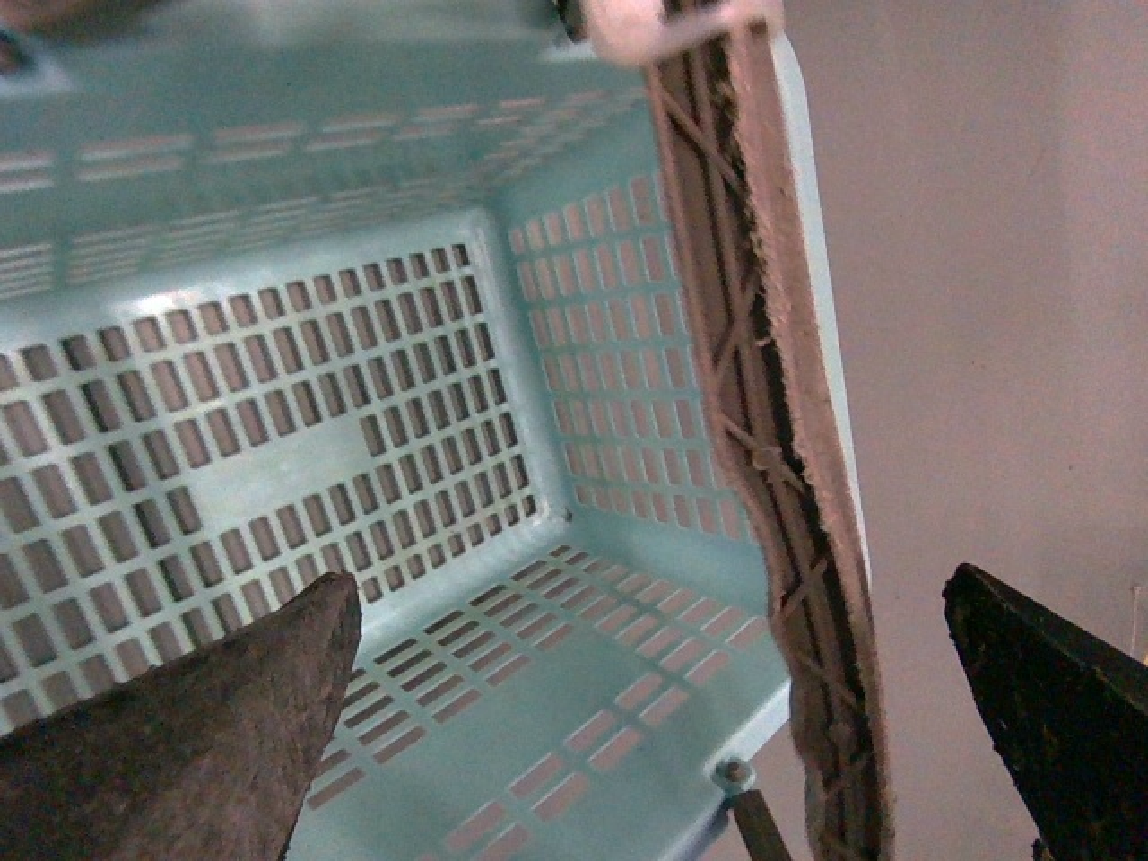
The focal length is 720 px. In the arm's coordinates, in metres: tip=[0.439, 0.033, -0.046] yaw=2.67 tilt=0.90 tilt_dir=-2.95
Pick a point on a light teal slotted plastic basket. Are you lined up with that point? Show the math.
Light teal slotted plastic basket: pixel (610, 323)
Where the gripper would land if it went straight down: (107, 459)
Error right in the picture ≈ 0.199 m
Error up in the picture ≈ 0.072 m
Picture right, in the arm's axes = (cos(yaw), sin(yaw)) = (cos(2.67), sin(2.67)) = (-0.891, 0.454)
Picture up, in the arm's axes = (-sin(yaw), cos(yaw)) = (-0.454, -0.891)
Move = error right × picture right + error up × picture up = 0.199 × (-0.891, 0.454) + 0.072 × (-0.454, -0.891) = (-0.210, 0.026) m
New position = tip + move = (0.439, 0.033) + (-0.210, 0.026) = (0.229, 0.059) m
Distance to move = √((-0.210)² + 0.026²) = 0.212 m
Lined up (within 0.02 m)? 0.212 ≥ 0.02, so no
